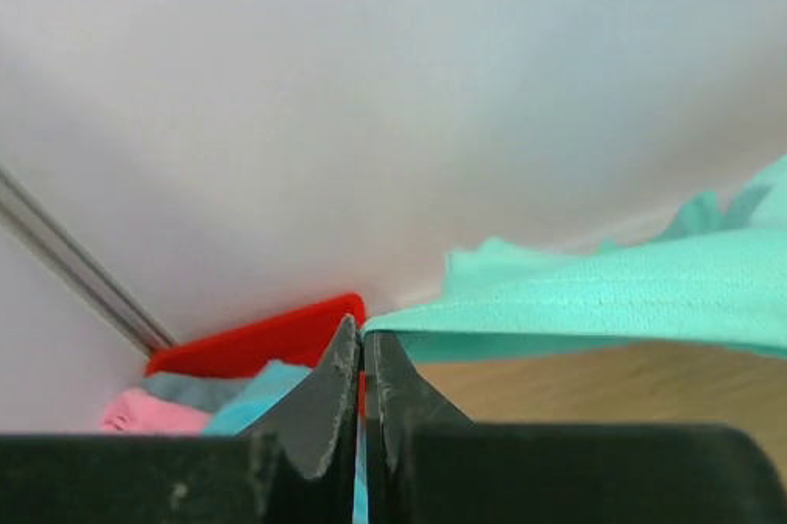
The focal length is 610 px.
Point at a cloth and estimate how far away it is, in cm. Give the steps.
Position in the image: (134, 410)
Endpoints: (105, 410), (200, 410)
Apparent size = 200 − 105 = 95 px
Physical size ≈ 10.1 cm
Depth = focal length × physical size / apparent size = 610 × 10.1 / 95 = 64.9 cm
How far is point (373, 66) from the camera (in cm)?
57.5
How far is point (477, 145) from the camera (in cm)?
65.8
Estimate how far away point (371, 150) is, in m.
0.641
